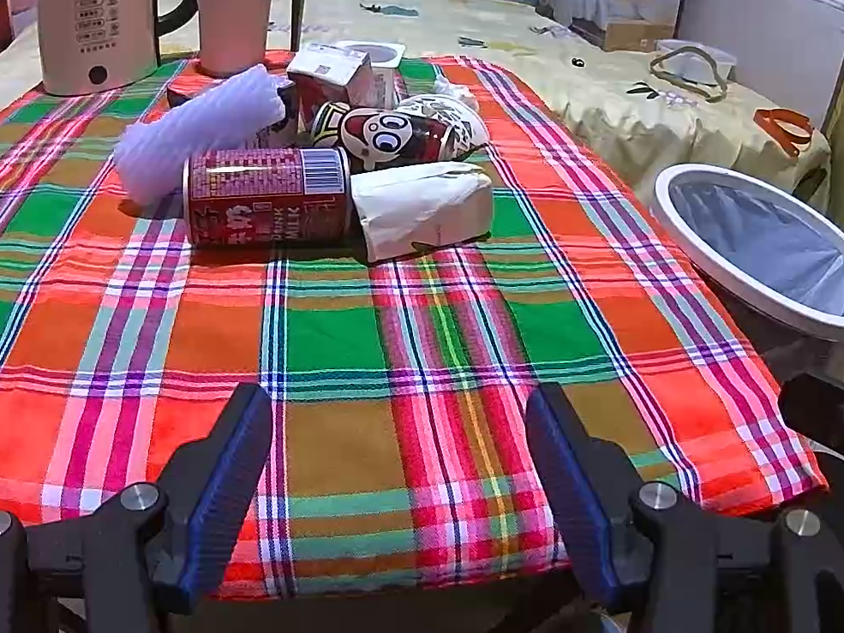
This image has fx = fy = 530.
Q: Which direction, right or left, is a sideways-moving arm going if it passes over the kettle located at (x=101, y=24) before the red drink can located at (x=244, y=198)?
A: right
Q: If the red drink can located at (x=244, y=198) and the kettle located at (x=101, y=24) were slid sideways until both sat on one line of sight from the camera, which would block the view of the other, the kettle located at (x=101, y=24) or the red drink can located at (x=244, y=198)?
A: the red drink can
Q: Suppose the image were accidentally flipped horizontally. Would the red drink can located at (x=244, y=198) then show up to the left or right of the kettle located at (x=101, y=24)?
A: left
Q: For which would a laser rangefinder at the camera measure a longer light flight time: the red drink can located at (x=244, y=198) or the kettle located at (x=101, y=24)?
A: the kettle
